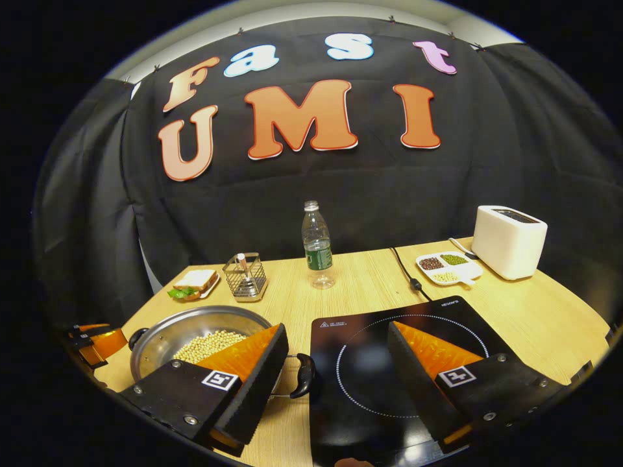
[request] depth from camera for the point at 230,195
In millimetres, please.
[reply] 696
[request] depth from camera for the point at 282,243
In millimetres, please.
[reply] 765
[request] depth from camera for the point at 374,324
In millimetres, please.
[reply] 284
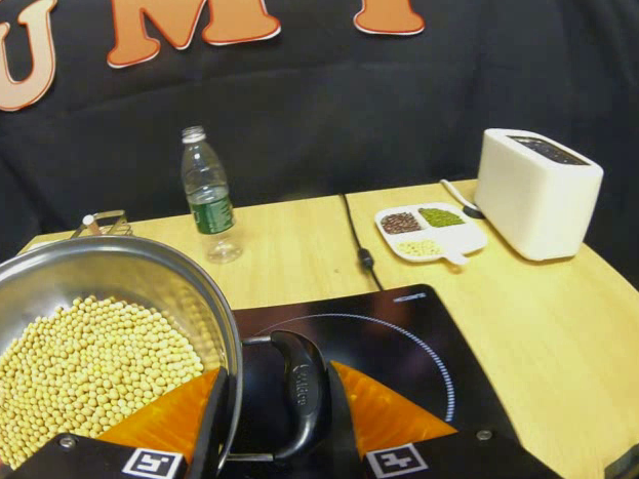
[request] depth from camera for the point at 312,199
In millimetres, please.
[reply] 700
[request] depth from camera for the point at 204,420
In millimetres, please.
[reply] 88
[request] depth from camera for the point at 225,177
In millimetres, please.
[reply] 469
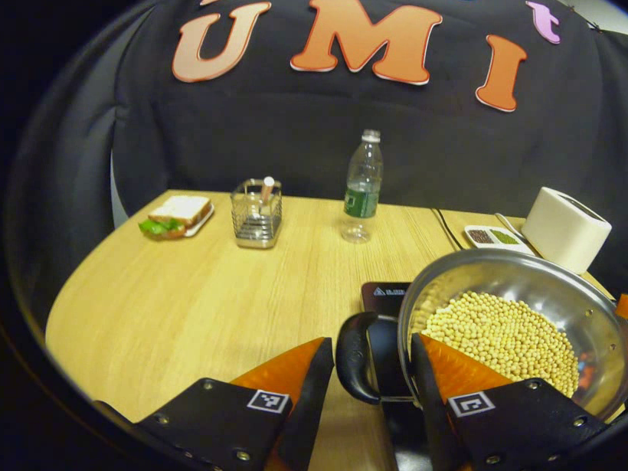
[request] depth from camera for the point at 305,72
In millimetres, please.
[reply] 504
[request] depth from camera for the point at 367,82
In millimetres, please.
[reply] 500
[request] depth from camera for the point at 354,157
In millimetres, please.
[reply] 397
